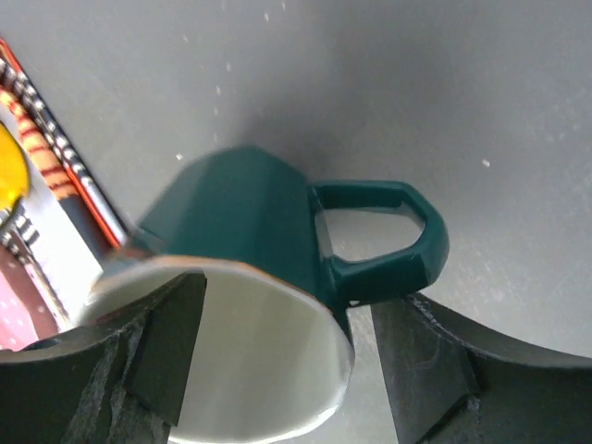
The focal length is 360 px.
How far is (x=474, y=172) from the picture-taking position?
15.5cm

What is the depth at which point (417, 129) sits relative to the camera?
0.159 metres

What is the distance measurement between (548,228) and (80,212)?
29.6 cm

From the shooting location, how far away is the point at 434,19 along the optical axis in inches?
5.57

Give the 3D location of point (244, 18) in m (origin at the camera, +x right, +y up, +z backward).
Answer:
(-0.025, 0.101, -0.176)

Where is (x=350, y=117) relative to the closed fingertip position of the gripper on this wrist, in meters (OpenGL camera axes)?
(0.029, 0.071, -0.021)

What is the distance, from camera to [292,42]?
0.169 metres

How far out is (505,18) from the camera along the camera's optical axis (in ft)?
0.432

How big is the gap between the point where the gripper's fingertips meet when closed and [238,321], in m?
0.030

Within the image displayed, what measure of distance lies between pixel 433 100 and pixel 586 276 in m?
0.098

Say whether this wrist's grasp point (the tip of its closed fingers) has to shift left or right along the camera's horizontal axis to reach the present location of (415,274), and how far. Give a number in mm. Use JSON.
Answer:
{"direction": "right", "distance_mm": 39}

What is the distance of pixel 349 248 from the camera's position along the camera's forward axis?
7.72 inches

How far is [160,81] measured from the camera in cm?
21.4

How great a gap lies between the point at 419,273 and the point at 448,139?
0.076 meters

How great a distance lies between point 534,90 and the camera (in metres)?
0.135

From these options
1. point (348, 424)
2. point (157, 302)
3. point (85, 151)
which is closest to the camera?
point (157, 302)

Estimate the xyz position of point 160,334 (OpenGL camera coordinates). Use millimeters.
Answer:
(-37, -30, -98)

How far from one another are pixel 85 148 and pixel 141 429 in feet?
0.787

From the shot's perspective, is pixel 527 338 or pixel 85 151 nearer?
pixel 527 338

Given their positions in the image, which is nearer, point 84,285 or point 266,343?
point 266,343

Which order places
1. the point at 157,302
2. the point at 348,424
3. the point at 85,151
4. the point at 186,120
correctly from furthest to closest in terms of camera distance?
1. the point at 85,151
2. the point at 348,424
3. the point at 186,120
4. the point at 157,302

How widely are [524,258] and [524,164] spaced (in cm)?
4.2

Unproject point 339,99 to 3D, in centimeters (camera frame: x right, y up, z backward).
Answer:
(2.1, 5.9, -16.9)

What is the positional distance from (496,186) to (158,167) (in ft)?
0.648

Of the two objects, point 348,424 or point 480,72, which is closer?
point 480,72

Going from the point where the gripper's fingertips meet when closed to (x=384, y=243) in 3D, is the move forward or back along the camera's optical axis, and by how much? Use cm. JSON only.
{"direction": "forward", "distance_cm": 3.7}

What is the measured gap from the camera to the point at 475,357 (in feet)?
0.213
